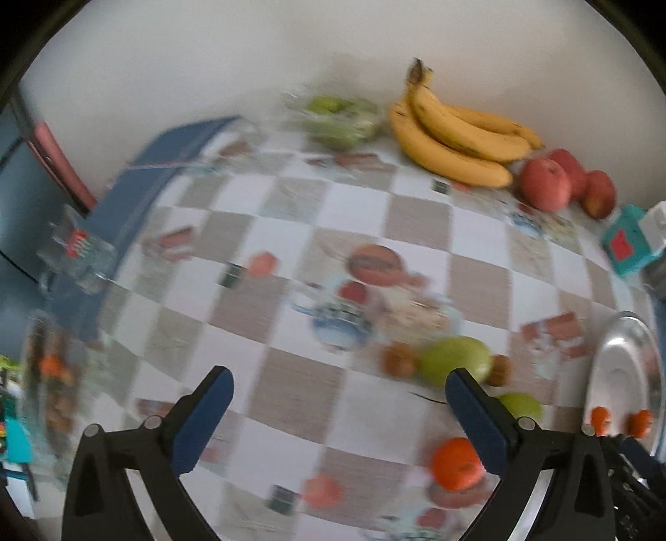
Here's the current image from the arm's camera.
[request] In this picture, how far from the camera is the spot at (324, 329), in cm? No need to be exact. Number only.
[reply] 20
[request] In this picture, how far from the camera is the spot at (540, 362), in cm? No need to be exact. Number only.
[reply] 17
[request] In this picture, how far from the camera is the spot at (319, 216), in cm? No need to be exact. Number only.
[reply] 25
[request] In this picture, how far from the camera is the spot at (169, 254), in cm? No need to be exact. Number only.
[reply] 25
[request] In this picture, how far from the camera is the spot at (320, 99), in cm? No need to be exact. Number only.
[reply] 31
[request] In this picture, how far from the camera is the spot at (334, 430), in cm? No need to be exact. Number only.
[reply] 17
